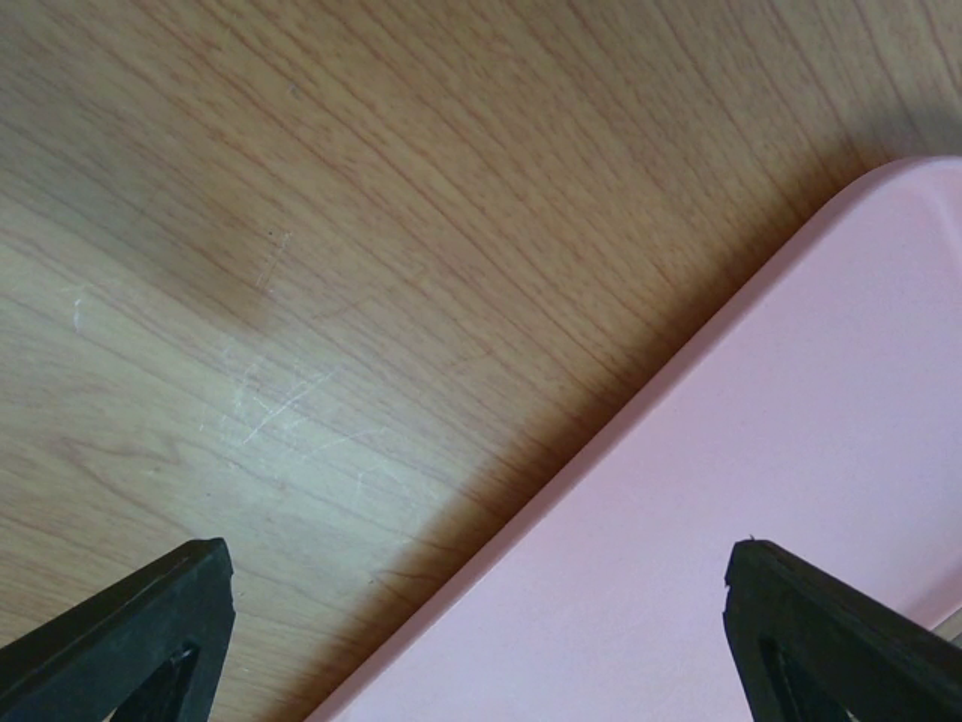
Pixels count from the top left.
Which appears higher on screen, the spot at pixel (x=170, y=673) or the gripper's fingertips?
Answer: The gripper's fingertips are higher in the image.
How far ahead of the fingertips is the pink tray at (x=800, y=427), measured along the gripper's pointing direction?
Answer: The pink tray lies ahead of the gripper tips, along the gripper axis, by 8.8 centimeters.
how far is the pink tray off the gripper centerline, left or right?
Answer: To line the gripper up with the pink tray, it needs to move 10.2 centimeters to the right.
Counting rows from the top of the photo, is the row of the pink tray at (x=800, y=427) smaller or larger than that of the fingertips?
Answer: The row number is smaller for the pink tray at (x=800, y=427).
